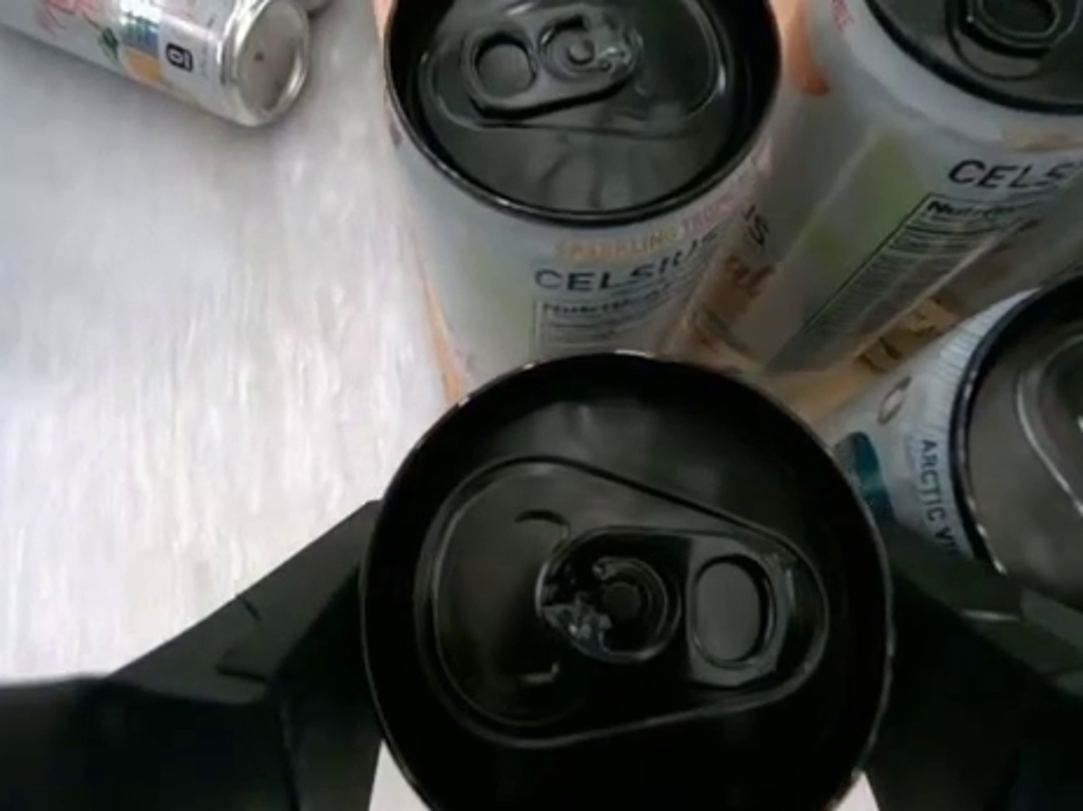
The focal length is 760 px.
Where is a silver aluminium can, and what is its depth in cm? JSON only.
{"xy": [218, 50], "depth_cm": 27.9}
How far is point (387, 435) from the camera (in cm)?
29.3
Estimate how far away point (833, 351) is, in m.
0.203
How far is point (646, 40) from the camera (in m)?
0.102
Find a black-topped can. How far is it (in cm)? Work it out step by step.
Position in the image: (630, 594)
Endpoints: (363, 597), (887, 597)
Span in the image = 887 - 363 = 524 px
Actual span: about 5.3 cm
Distance from the camera = focal length * actual span / span in the image = 760 * 5.3 / 524 = 7.7 cm
